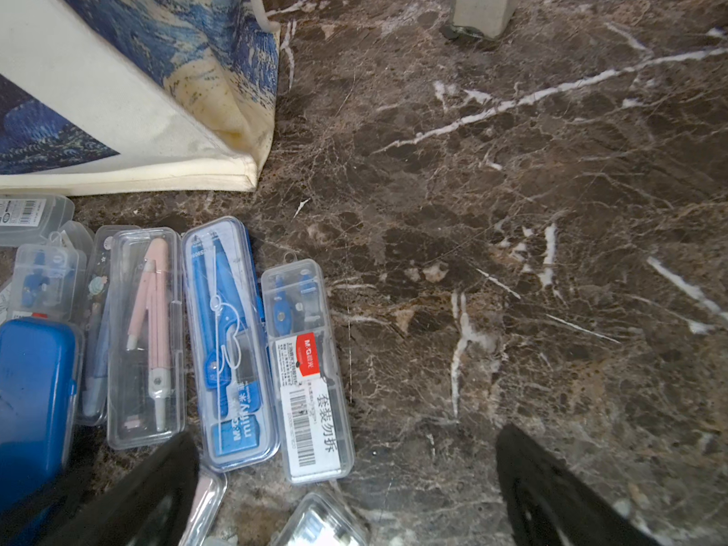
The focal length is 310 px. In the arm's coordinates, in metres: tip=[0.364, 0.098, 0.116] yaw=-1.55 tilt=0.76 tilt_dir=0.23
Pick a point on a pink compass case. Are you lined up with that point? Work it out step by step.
Pink compass case: at (148, 330)
Going straight down, the gripper lands at: (378, 404)
Error right in the picture ≈ -0.160 m
Error up in the picture ≈ 0.043 m
Picture right, in the arm's axes = (cos(yaw), sin(yaw)) = (cos(-1.55), sin(-1.55)) = (0.021, -1.000)
Picture up, in the arm's axes = (-sin(yaw), cos(yaw)) = (1.000, 0.021)
Move = error right × picture right + error up × picture up = -0.160 × (0.021, -1.000) + 0.043 × (1.000, 0.021) = (0.040, 0.161) m
New position = tip + move = (0.364, 0.098) + (0.040, 0.161) = (0.404, 0.259) m
Distance to move = √(0.040² + 0.161²) = 0.166 m
Lined up (within 0.02 m)? 0.166 ≥ 0.02, so no
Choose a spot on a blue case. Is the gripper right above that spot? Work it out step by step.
Blue case: at (28, 415)
Going straight down, the gripper lands at: (378, 404)
Error right in the picture ≈ -0.220 m
Error up in the picture ≈ -0.008 m
Picture right, in the arm's axes = (cos(yaw), sin(yaw)) = (cos(-1.55), sin(-1.55)) = (0.021, -1.000)
Picture up, in the arm's axes = (-sin(yaw), cos(yaw)) = (1.000, 0.021)
Move = error right × picture right + error up × picture up = -0.220 × (0.021, -1.000) + (-0.008) × (1.000, 0.021) = (-0.013, 0.220) m
New position = tip + move = (0.364, 0.098) + (-0.013, 0.220) = (0.351, 0.318) m
Distance to move = √((-0.013)² + 0.220²) = 0.220 m
Lined up (within 0.02 m)? 0.220 ≥ 0.02, so no
